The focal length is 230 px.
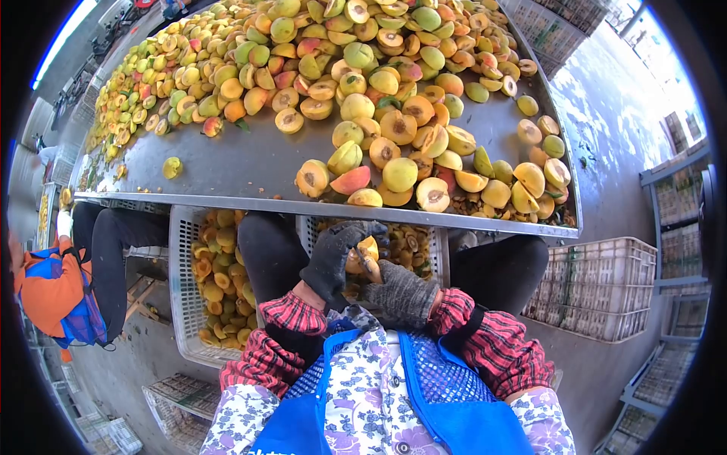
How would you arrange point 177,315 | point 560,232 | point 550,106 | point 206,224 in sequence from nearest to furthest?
point 560,232 < point 550,106 < point 177,315 < point 206,224

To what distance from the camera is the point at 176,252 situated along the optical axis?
0.57 m

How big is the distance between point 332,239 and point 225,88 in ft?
1.49

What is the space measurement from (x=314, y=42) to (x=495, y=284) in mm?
678

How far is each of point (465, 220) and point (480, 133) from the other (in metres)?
0.24

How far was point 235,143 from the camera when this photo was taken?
0.48m

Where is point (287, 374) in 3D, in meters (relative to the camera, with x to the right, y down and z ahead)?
(-0.111, 0.221, 0.278)

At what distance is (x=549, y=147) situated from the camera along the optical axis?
0.40 metres

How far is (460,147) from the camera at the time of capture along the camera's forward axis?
38.6 cm

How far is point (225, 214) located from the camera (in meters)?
0.62

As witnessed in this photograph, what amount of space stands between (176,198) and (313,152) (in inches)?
13.06

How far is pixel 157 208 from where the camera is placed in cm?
72.9

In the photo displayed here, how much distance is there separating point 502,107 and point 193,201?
2.503 ft

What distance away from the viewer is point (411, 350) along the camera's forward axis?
25.2cm

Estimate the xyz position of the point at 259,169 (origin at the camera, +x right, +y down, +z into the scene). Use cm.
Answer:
(-21.8, -11.5, 44.9)

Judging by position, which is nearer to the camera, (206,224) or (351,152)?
(351,152)

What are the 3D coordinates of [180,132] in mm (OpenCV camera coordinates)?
(-537, -270, 490)

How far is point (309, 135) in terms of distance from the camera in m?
0.47

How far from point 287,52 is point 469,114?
447 mm

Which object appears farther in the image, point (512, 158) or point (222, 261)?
point (222, 261)

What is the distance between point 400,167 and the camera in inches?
14.85

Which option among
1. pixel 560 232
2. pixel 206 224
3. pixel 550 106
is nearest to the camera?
pixel 560 232
